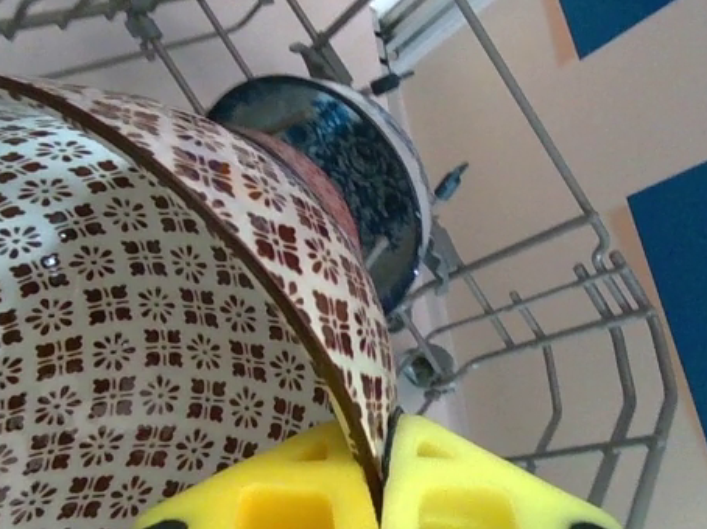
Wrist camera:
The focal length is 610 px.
Give the depth of the bowl at (77, 361) relative to the camera. Roughly is fine. approximately 0.15 m
What's the camera depth reading for point (237, 302)? Roughly is fine. approximately 0.15 m
Is point (645, 403) out past 0.21 m from the camera? Yes or no? yes
Depth estimate for point (499, 235), please. Roughly is fine. approximately 0.47 m
Is point (636, 207) nearer the camera than point (385, 271), or is it the reverse? point (385, 271)
How far is it from the bowl at (77, 361) over to point (237, 302)? Roughly is fine. approximately 0.04 m
Checking: how far is point (645, 403) from point (693, 125)? Roughly is fine. approximately 0.17 m
